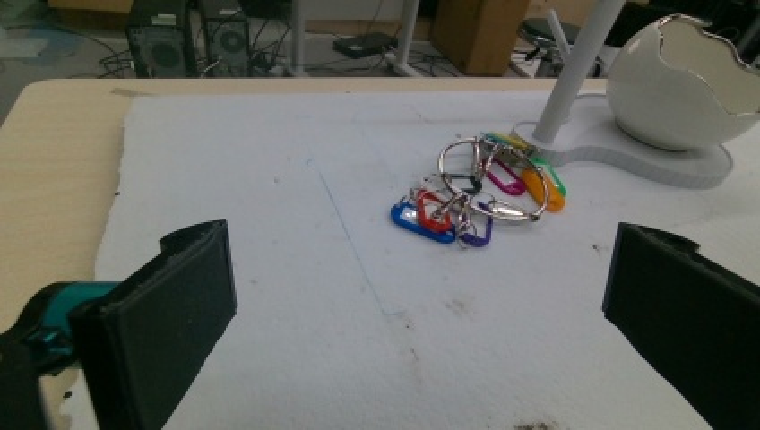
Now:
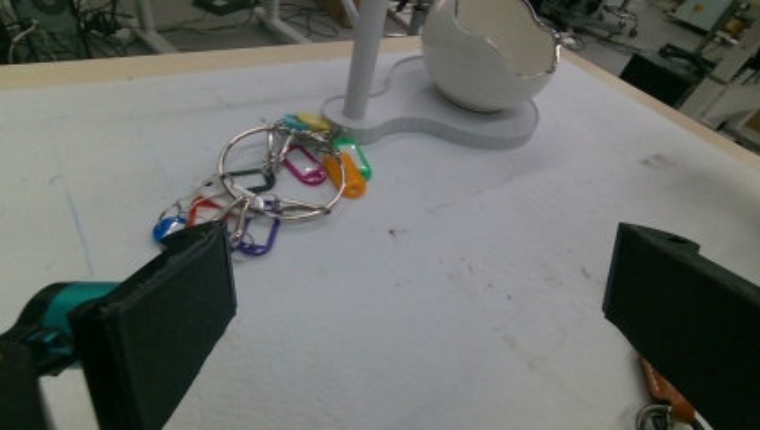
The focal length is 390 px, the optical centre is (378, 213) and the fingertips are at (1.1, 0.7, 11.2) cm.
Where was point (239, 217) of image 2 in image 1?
[460, 211]
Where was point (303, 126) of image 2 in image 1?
[504, 142]
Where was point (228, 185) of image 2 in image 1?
[448, 183]
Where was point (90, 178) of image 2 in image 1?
[333, 164]
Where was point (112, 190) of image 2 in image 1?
[351, 175]
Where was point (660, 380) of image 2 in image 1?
out of view
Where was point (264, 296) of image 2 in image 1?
[489, 281]
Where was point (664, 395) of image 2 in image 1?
out of view
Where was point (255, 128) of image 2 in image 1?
[463, 139]
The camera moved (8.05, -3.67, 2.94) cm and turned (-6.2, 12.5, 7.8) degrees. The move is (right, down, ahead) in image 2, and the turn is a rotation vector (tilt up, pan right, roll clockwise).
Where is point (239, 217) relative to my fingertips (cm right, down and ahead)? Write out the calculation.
Same point in image 1: (460, 211)
Lens distortion: small
With the camera's turn undone = (460, 211) rotated by (6.2, -12.5, -7.8) degrees = (370, 164)
Parallax in x = 370 − 239 = 131 px
Pixels from centre = 370 − 378 = -8 px
Depth = (focal length × move right − pixels from centre × move ahead) / parallax = (390 × 8.05 − (-8) × 2.94) / 131 = (3139.5 − (-23.52)) / 131 = 3163.02 / 131 = 24.1 cm
Right of the camera = (x − centre x) × depth / focal length = (239 − 378) × 24.1 / 390 = -8.6 cm
Down from the camera = (y − centre y) × depth / focal length = (217 − 213) × 24.1 / 390 = 0.2 cm
Offset = (right, down, depth) − fingertips = (-8.6, 0.2, 24.1) − (1.1, 0.7, 11.2) = (-9.7, -0.5, 12.9) cm
Would closing now pinch that exact spot? no
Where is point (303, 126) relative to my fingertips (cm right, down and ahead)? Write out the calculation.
Same point in image 1: (504, 142)
Lens distortion: small
With the camera's turn undone = (504, 142) rotated by (6.2, -12.5, -7.8) degrees = (404, 91)
Parallax in x = 404 − 303 = 101 px
Pixels from centre = 404 − 378 = 26 px
Depth = (focal length × move right − pixels from centre × move ahead) / parallax = (390 × 8.05 − 26 × 2.94) / 101 = (3139.5 − 76.44) / 101 = 3063.06 / 101 = 30.3 cm
Right of the camera = (x − centre x) × depth / focal length = (303 − 378) × 30.3 / 390 = -5.8 cm
Down from the camera = (y − centre y) × depth / focal length = (126 − 213) × 30.3 / 390 = -6.8 cm
Offset = (right, down, depth) − fingertips = (-5.8, -6.8, 30.3) − (1.1, 0.7, 11.2) = (-6.9, -7.5, 19.1) cm
Would closing now pinch that exact spot? no
